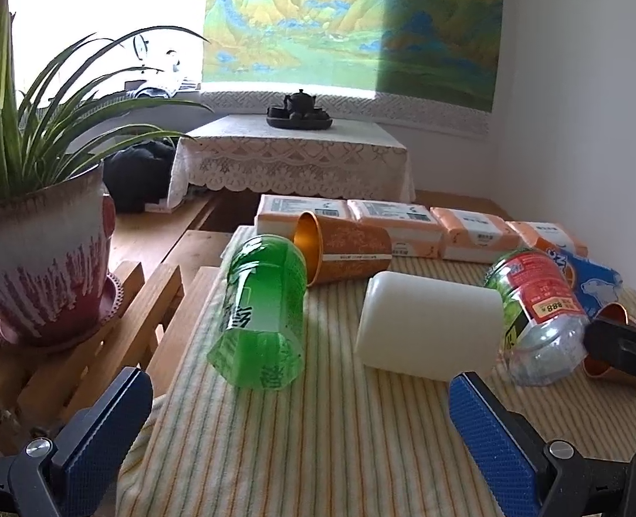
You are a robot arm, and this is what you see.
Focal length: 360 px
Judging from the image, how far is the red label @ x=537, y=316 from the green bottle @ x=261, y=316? 0.200 m
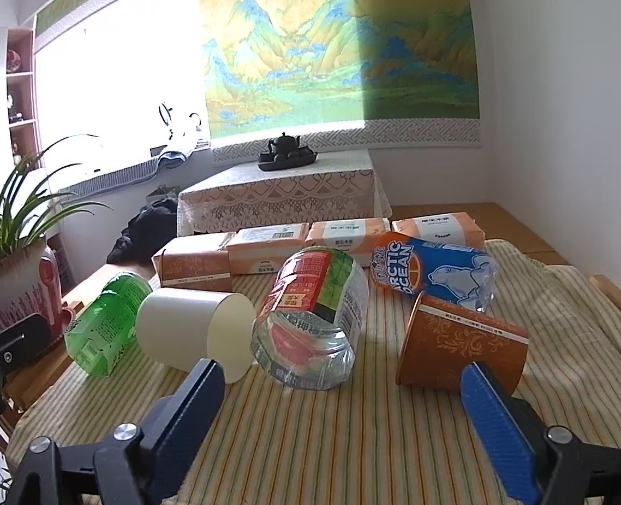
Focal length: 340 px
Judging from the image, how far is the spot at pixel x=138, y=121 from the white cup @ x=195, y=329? 2.440 m
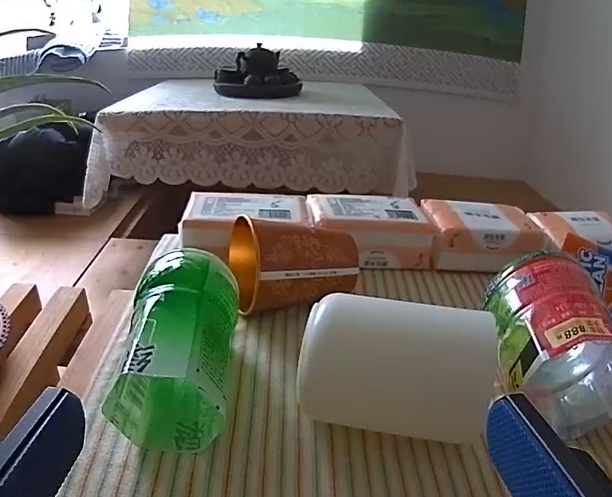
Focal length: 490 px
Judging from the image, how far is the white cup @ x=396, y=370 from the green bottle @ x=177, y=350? 0.109 m
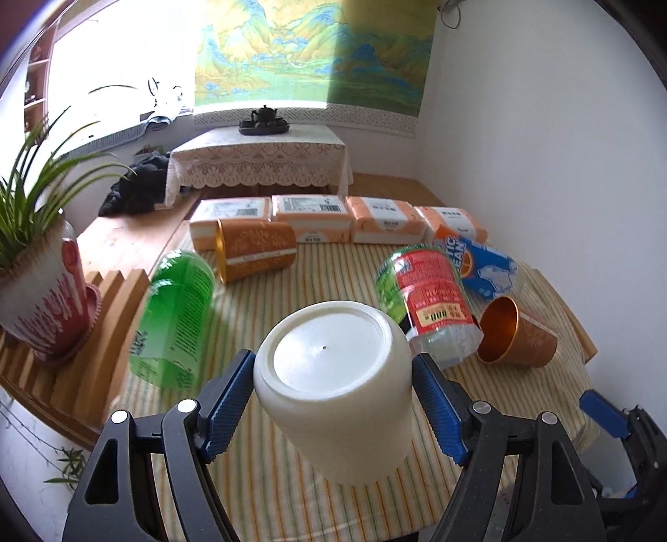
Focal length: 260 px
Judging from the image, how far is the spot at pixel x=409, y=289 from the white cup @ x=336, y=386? 0.142 m
